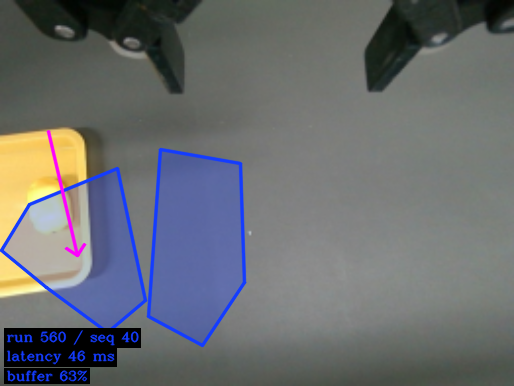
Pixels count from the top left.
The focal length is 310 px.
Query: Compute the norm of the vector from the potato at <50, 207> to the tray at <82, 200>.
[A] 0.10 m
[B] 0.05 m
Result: B
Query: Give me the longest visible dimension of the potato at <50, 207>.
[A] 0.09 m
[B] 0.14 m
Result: A
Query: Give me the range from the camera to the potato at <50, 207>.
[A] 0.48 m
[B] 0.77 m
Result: A
